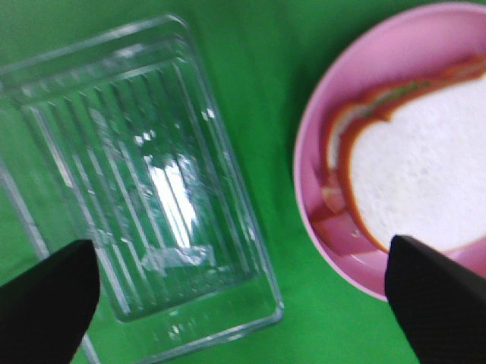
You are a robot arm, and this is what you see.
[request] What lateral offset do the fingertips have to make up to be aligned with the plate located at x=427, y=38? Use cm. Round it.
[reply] 13 cm right to line up with the plate located at x=427, y=38.
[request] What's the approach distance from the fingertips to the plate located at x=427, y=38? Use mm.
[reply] 164 mm in the pointing direction.
